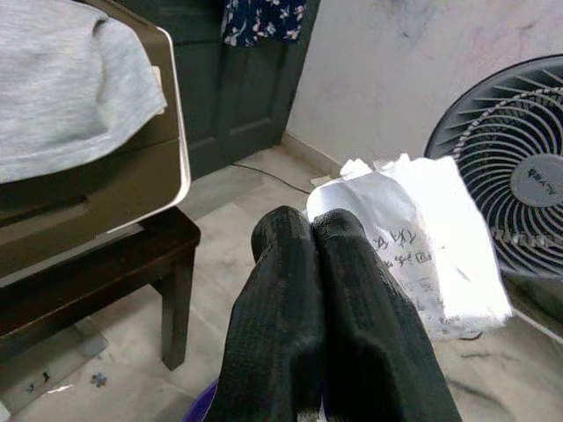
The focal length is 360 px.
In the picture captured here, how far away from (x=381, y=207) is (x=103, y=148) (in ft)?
0.898

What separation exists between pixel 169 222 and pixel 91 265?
126 mm

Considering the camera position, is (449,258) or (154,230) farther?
(154,230)

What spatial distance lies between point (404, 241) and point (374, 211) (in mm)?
12

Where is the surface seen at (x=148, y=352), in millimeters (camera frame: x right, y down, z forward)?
(-299, 326, 813)

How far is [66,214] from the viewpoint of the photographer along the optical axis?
34.4 cm

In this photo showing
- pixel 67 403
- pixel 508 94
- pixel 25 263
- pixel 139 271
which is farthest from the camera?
pixel 67 403

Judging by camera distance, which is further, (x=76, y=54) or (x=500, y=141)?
(x=500, y=141)

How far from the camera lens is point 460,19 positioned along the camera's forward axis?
1.045 m

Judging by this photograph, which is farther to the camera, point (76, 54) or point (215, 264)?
point (215, 264)

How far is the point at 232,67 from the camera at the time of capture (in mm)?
1118

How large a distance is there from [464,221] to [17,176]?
0.296 metres

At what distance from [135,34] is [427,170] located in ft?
1.089

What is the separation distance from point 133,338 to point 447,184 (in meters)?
0.874

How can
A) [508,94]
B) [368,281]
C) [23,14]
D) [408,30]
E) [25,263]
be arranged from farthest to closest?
[408,30] > [508,94] > [25,263] > [23,14] > [368,281]

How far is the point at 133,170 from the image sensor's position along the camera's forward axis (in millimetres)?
378

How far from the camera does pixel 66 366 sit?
747 mm

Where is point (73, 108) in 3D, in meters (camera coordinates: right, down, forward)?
(-0.164, -0.079, 0.285)

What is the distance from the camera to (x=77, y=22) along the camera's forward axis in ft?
0.971

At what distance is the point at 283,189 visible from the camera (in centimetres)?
135.5

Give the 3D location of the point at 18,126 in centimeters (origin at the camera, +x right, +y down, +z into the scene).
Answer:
(-19.2, -6.0, 26.4)

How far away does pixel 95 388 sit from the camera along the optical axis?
73.8 centimetres

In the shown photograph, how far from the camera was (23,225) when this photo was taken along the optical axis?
0.318 meters
